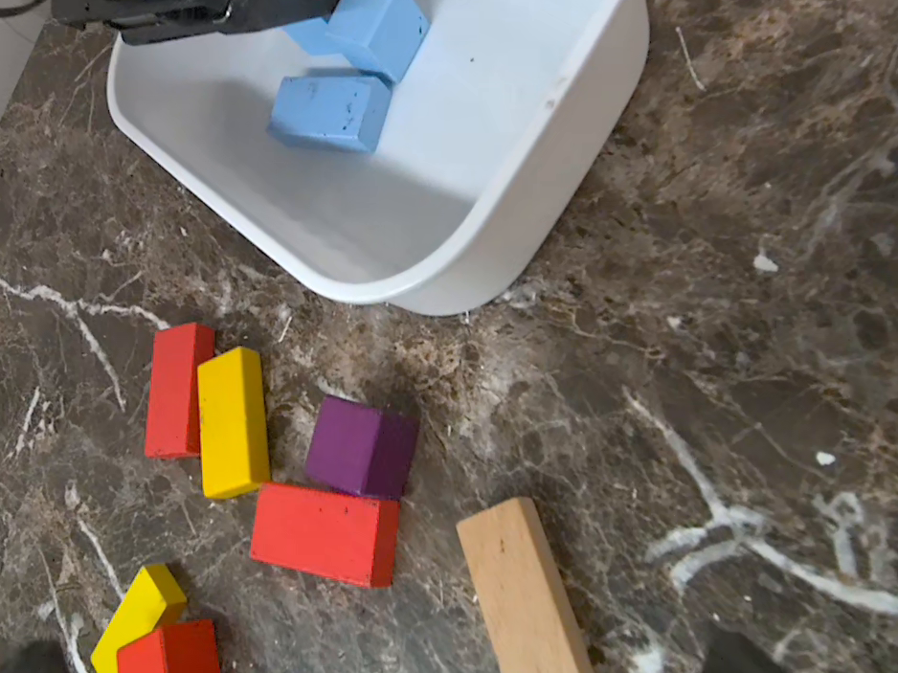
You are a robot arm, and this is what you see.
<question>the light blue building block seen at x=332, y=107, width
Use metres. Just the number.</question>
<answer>0.033</answer>
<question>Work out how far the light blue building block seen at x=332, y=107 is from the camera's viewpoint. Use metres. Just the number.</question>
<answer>0.301</answer>
